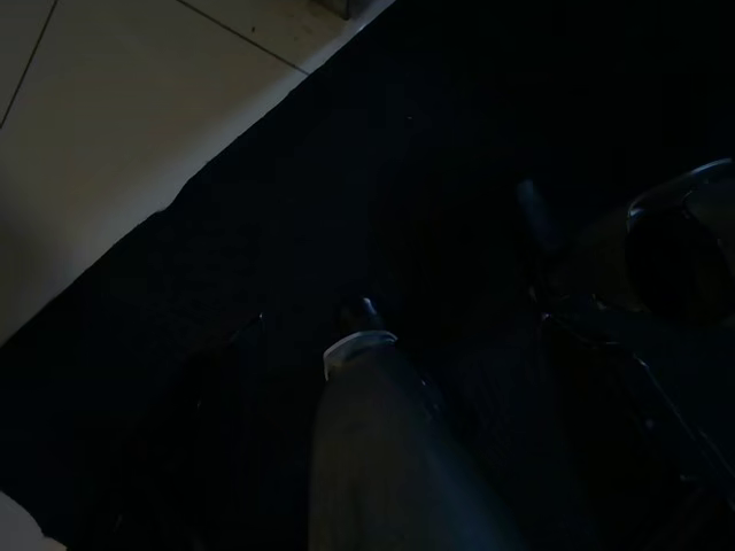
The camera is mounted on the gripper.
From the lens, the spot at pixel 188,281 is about 0.62m away.
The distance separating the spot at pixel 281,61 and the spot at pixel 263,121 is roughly 0.09m.
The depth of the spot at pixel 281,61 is 0.63m.
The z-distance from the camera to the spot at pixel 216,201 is 0.62m.
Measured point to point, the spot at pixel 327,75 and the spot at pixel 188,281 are 0.34m apart.
